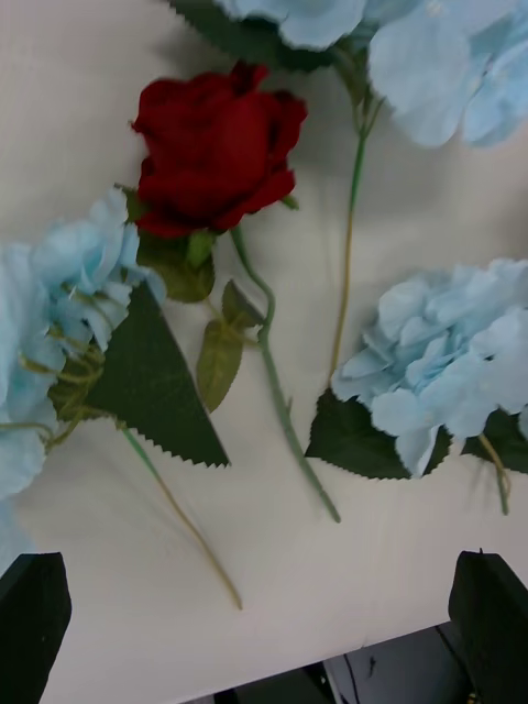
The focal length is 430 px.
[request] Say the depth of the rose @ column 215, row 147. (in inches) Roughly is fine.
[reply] 7 inches
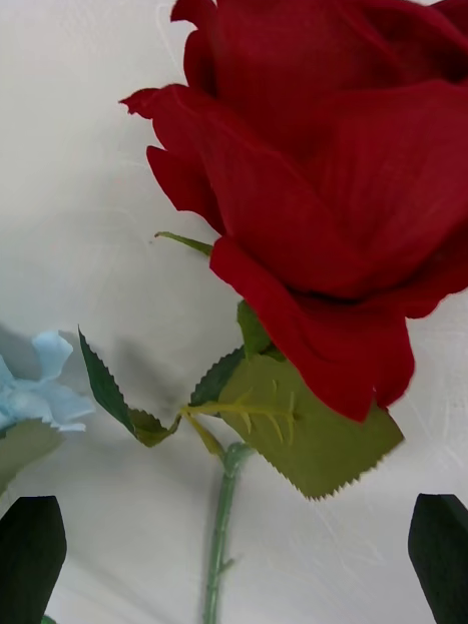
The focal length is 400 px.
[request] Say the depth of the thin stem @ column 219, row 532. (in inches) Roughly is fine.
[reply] 7 inches
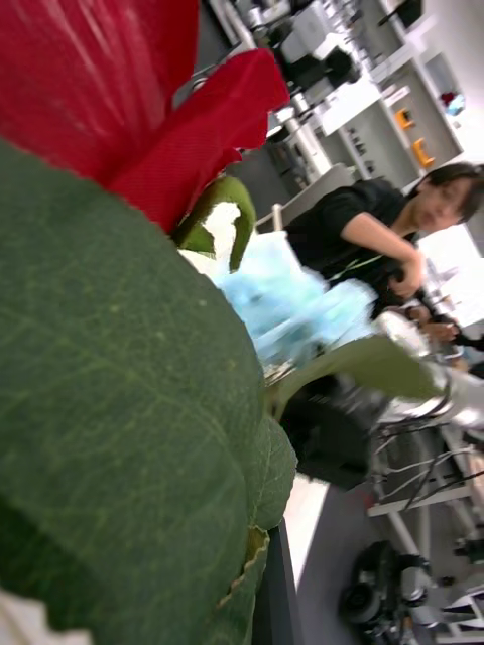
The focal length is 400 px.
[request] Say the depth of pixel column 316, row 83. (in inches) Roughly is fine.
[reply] 79 inches
